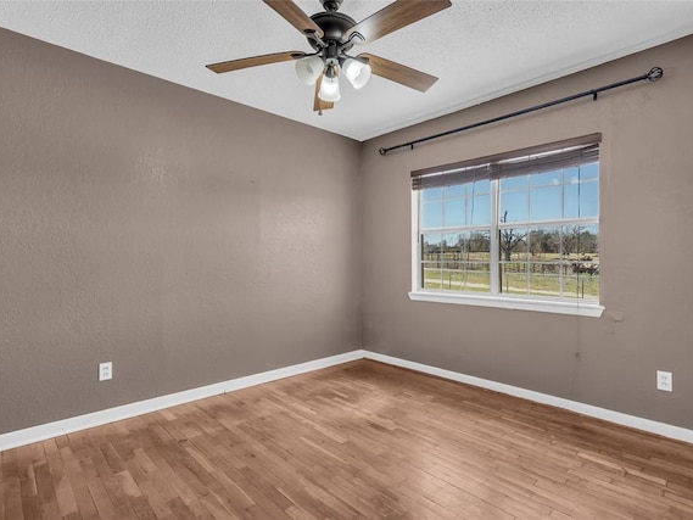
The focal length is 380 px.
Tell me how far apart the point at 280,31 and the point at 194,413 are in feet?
9.38

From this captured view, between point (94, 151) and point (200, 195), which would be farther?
point (200, 195)

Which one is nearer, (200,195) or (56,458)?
(56,458)

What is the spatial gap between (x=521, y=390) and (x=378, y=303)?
184cm

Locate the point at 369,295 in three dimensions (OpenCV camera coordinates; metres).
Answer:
(0.29, 0.43, 4.66)

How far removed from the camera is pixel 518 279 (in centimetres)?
343

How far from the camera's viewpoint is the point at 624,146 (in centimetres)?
269

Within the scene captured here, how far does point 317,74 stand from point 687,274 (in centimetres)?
268

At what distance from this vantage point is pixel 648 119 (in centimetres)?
258

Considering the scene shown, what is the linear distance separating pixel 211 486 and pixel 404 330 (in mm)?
2587

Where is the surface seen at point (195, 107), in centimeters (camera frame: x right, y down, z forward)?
(-131, -133, 340)

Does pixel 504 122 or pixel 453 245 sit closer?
pixel 504 122

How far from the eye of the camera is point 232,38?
8.42 ft

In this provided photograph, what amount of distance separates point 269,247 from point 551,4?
2.97 meters

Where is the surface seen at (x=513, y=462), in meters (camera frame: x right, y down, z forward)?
(0.99, 1.20, 2.22)

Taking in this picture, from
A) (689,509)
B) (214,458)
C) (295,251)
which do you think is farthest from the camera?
(295,251)

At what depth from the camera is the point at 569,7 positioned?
2232mm

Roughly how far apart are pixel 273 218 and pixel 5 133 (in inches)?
80.4

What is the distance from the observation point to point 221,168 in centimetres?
356

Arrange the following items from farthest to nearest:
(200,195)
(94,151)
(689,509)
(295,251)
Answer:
(295,251), (200,195), (94,151), (689,509)

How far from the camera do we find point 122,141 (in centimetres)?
303

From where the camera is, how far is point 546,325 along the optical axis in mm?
3099

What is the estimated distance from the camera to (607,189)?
2777 millimetres
